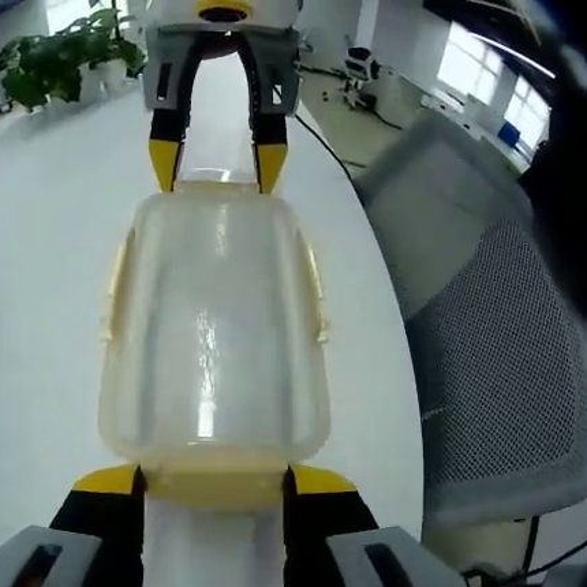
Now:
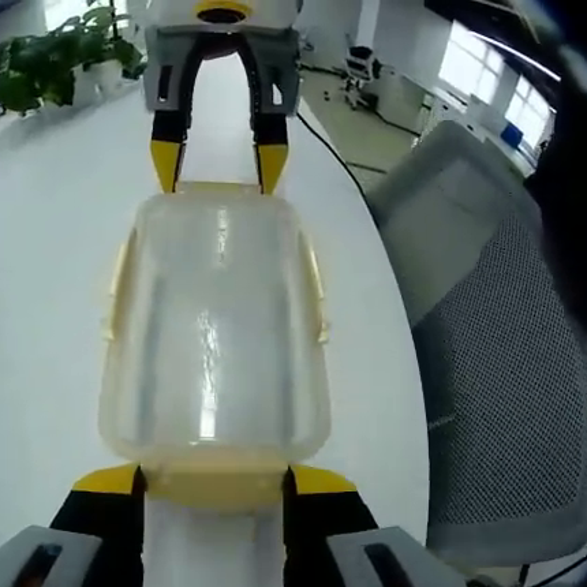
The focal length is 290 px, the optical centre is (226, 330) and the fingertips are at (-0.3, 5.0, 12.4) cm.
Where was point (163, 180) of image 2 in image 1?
[161, 179]
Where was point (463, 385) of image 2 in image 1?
[456, 378]
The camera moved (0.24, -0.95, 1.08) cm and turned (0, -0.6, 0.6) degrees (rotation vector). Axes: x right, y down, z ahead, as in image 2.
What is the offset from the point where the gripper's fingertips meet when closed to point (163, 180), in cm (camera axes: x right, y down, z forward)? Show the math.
Same point in image 1: (161, 179)
Lens distortion: too large to triangulate
Depth by eye ≈ 18.4 cm
Right of the camera ≈ -4.6 cm
Down from the camera ≈ -10.7 cm
Offset = (right, down, depth) − fingertips = (-4.6, -10.7, 18.4) − (-0.3, 5.0, 12.4) = (-4.3, -15.7, 6.0) cm
Between the fingers? no
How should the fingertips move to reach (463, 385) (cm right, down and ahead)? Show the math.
Same point in image 1: (456, 378)
Lens distortion: too large to triangulate
Depth by eye ≈ 20.0 cm
Right of the camera ≈ 22.2 cm
Down from the camera ≈ 5.2 cm
Offset = (right, down, depth) − fingertips = (22.2, 5.2, 20.0) − (-0.3, 5.0, 12.4) = (22.5, 0.2, 7.6) cm
Between the fingers? no
